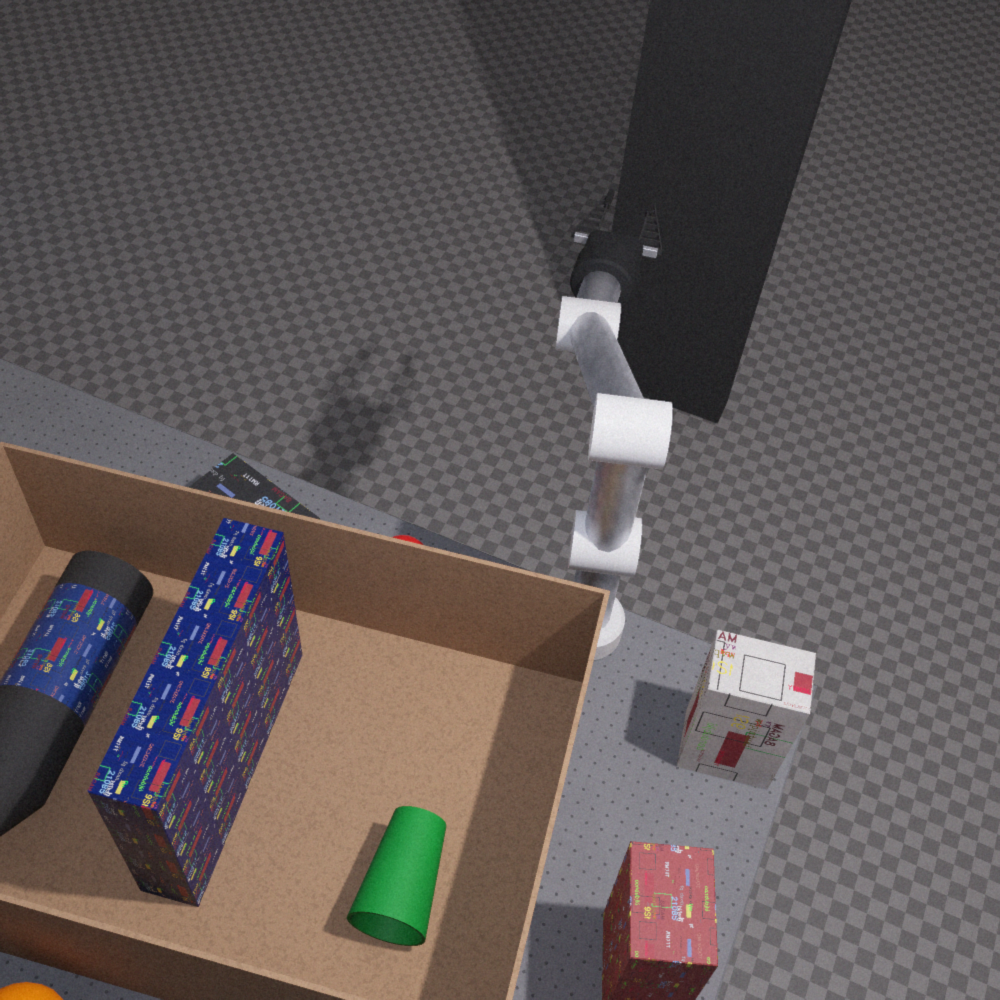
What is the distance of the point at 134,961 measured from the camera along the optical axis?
37.28 inches

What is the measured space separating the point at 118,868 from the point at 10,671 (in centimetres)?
20.6

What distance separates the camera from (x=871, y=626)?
7.507 ft

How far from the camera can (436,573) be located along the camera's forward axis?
45.00 inches

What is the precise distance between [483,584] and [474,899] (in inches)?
11.21

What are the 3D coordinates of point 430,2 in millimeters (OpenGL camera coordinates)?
(-201, 1438, -3499)

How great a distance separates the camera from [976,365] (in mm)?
2728

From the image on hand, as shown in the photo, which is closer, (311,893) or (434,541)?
(311,893)

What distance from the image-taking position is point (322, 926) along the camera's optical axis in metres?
1.069

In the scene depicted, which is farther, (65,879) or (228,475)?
(228,475)

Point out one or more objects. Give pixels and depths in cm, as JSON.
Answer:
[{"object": "cup", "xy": [401, 879], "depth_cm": 103.1}]

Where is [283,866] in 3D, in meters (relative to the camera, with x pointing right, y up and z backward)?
(-0.197, -0.333, -1.099)

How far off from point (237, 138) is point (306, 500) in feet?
6.543

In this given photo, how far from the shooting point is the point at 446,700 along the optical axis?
1210mm

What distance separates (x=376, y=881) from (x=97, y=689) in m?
0.330

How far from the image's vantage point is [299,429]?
2499mm

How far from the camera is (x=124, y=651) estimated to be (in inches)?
48.14

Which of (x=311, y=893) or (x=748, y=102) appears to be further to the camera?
(x=748, y=102)
